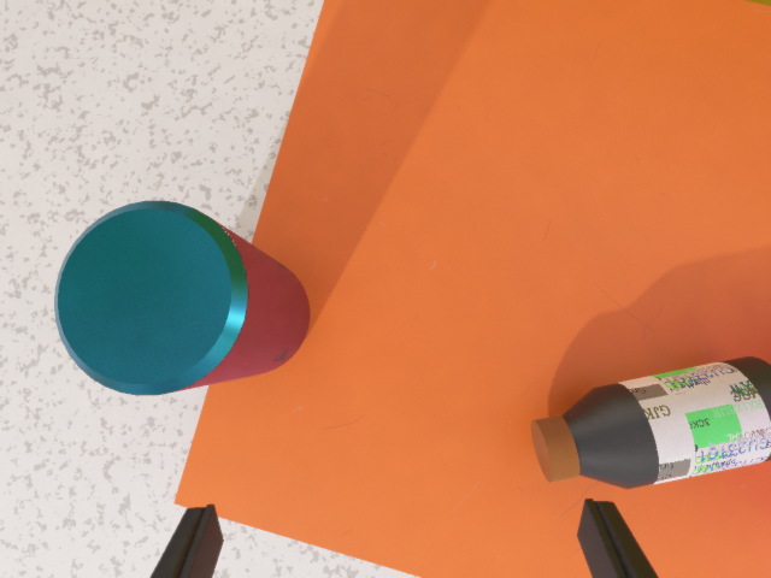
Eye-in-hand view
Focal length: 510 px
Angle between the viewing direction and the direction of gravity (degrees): 6
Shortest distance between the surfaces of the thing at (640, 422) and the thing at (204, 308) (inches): 5.0
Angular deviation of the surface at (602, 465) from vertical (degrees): 53
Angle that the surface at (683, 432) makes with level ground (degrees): 4
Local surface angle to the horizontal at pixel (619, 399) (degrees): 54
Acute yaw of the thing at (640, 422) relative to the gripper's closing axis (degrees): 10
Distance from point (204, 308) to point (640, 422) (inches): 7.6
